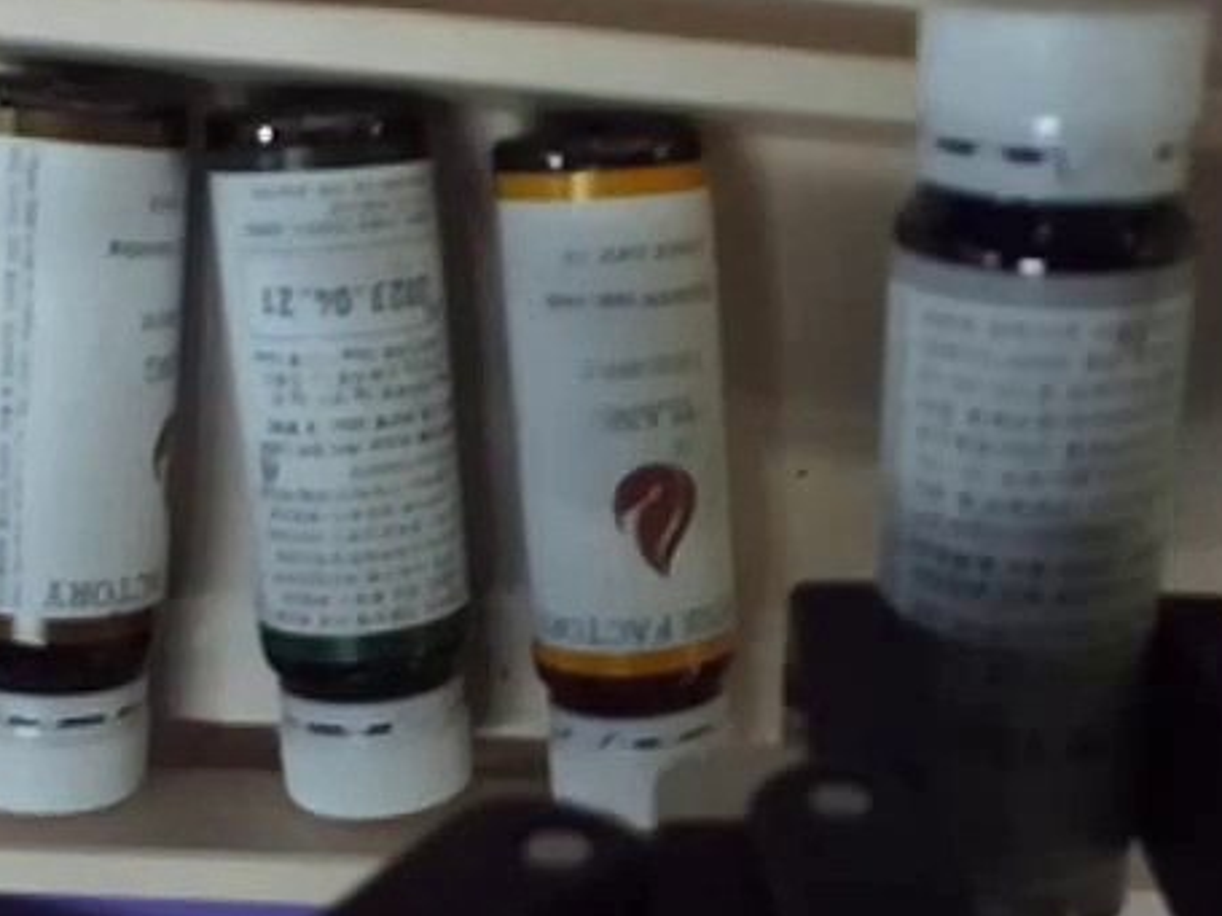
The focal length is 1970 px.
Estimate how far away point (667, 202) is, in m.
0.21
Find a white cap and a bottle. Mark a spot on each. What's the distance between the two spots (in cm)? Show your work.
White cap: pixel (44, 750), depth ~ 21.3 cm
Bottle: pixel (592, 173), depth ~ 20.7 cm
Gap across the image ~ 8.6 cm
Depth gap = 21.3 - 20.7 = 0.6 cm
Total distance = sqrt(gap across the image**2 + depth gap**2) = sqrt(8.6**2 + 0.6**2) = 8.6 cm
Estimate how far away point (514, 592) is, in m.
0.23
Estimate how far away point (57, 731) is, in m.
0.21
